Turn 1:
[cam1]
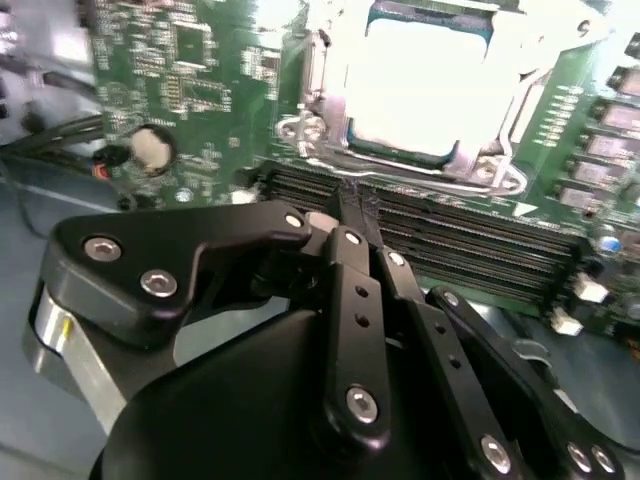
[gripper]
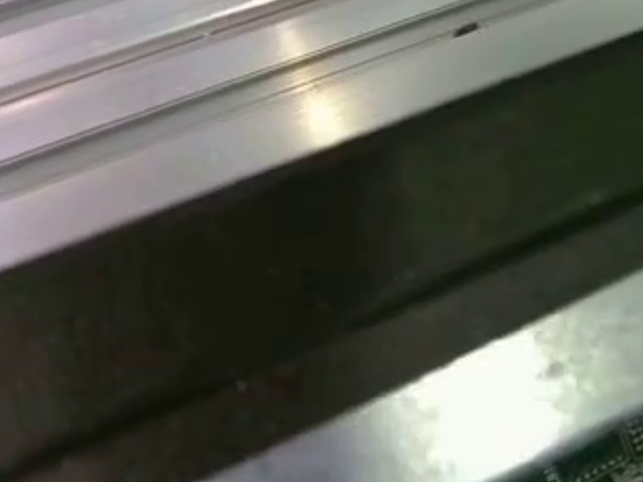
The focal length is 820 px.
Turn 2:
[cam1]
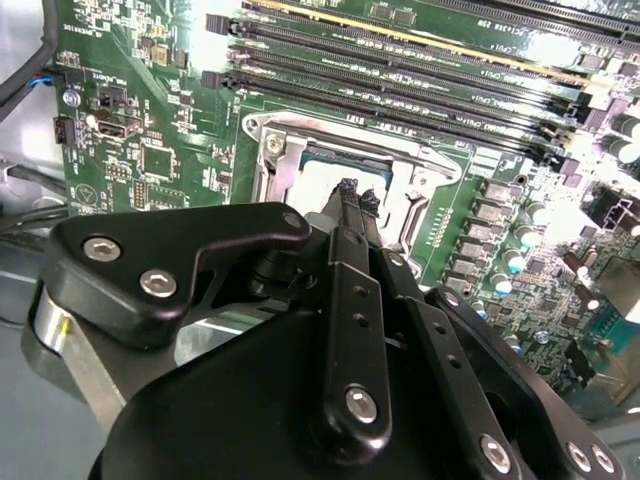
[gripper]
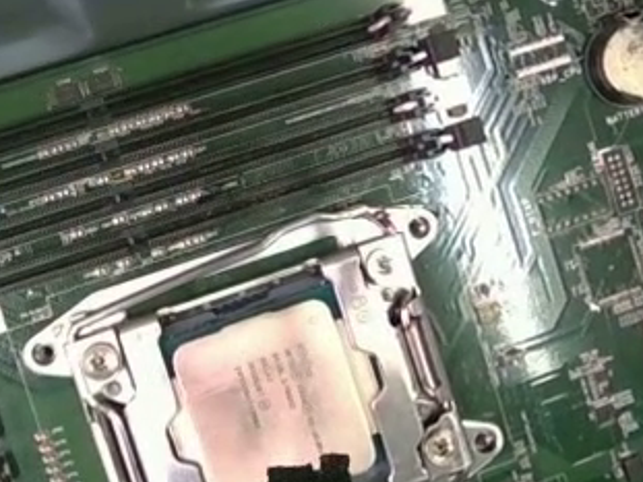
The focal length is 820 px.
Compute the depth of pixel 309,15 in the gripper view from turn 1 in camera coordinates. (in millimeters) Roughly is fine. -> Approximately 221 mm.
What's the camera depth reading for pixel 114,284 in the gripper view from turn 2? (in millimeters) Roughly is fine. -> Approximately 191 mm.
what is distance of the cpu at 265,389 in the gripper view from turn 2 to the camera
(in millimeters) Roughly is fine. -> Approximately 192 mm.
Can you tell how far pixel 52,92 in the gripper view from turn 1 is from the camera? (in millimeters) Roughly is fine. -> Approximately 200 mm.
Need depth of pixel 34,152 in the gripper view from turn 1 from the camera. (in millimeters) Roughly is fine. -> Approximately 197 mm.
